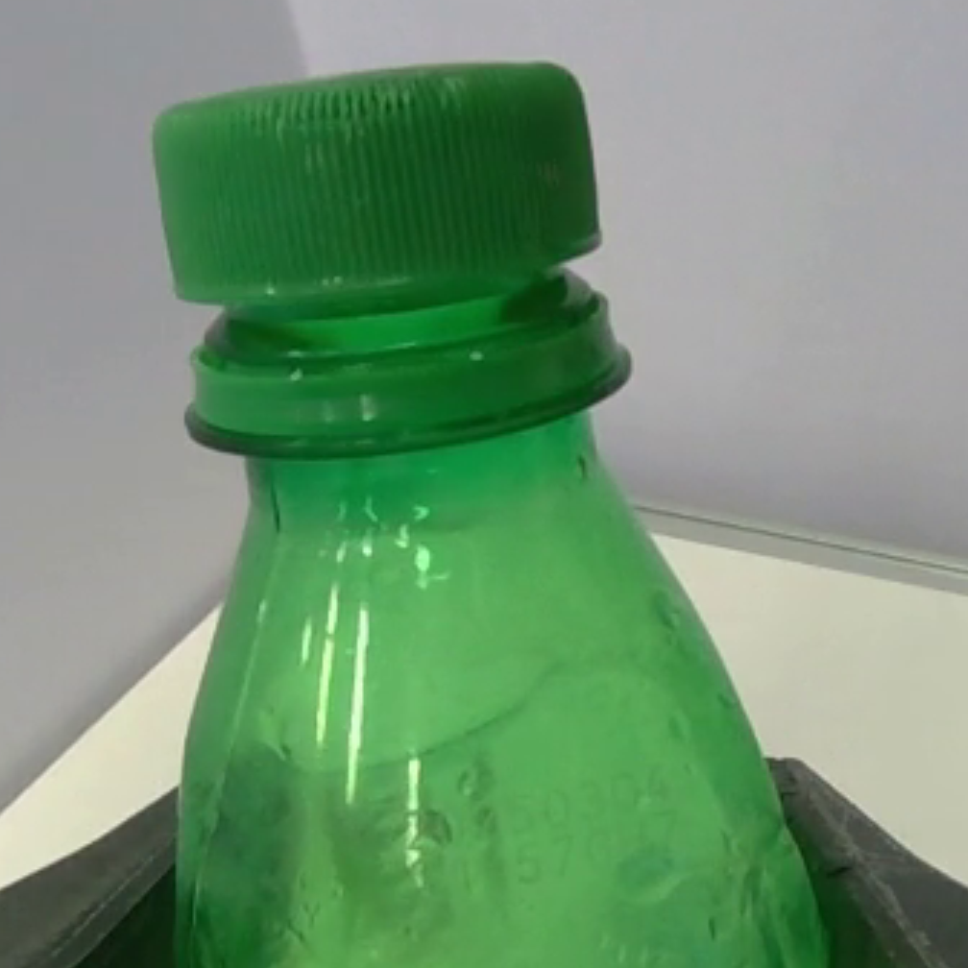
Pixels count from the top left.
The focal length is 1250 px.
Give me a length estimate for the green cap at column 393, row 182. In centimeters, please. Roughly 2.7 cm
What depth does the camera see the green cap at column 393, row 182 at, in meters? Roughly 0.072 m
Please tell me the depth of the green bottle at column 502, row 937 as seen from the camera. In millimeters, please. Roughly 84 mm
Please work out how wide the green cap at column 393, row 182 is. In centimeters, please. Roughly 1.3 cm
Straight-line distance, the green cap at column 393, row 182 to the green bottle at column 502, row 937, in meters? Roughly 0.048 m
